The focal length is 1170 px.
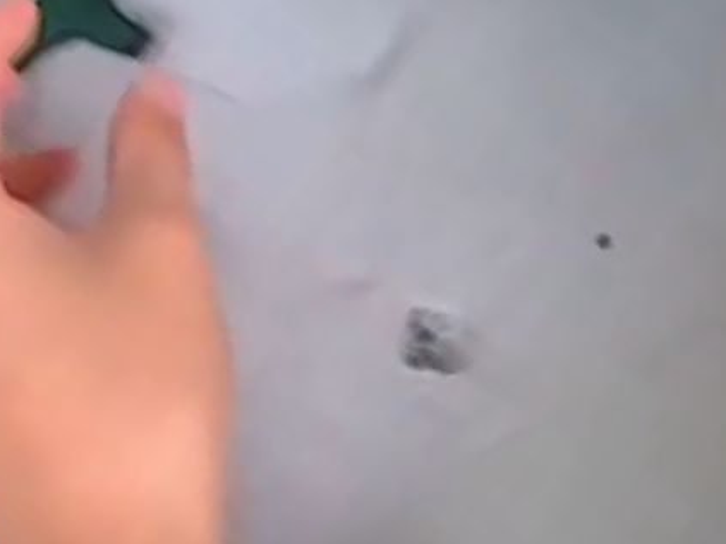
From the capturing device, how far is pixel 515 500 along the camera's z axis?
28.7 cm

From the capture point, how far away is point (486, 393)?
0.972 feet

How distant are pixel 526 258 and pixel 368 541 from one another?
0.083 metres

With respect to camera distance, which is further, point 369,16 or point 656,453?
point 369,16

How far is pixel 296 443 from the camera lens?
28.7cm

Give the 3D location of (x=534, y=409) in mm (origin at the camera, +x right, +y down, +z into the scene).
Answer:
(41, 33, 295)

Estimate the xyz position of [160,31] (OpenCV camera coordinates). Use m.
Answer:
(-0.058, -0.069, 0.327)

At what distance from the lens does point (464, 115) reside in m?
0.321

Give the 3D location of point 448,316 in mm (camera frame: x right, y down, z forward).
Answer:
(22, 11, 305)

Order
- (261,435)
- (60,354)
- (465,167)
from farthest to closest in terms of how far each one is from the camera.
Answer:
(465,167)
(261,435)
(60,354)

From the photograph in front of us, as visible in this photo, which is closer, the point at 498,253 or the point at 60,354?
the point at 60,354

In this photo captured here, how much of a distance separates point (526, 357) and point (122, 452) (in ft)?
0.387

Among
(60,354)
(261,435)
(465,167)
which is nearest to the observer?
(60,354)

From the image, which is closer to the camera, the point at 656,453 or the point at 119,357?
the point at 119,357

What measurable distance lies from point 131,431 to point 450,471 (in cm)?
9.5

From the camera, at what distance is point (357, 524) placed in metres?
0.281

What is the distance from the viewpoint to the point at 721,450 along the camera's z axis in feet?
0.951

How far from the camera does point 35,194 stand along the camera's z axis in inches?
11.57

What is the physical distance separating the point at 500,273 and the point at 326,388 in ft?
0.178

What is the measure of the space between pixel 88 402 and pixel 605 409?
0.133 meters

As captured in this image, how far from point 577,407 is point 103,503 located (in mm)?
127

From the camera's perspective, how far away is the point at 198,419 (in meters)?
0.226

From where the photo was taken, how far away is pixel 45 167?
0.298 meters
